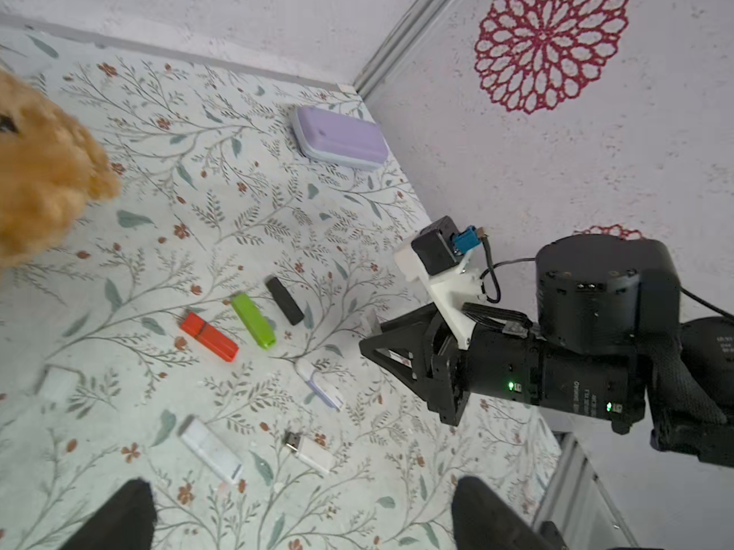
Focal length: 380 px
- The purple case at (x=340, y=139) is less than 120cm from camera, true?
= Yes.
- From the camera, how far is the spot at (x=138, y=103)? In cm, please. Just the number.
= 38.4
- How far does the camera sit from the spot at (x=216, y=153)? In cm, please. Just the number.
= 42.9
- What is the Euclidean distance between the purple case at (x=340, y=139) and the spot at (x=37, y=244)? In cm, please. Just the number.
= 43.9
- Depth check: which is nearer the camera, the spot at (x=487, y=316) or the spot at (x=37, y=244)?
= spot at (x=37, y=244)
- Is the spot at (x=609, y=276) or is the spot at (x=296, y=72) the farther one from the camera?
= spot at (x=296, y=72)
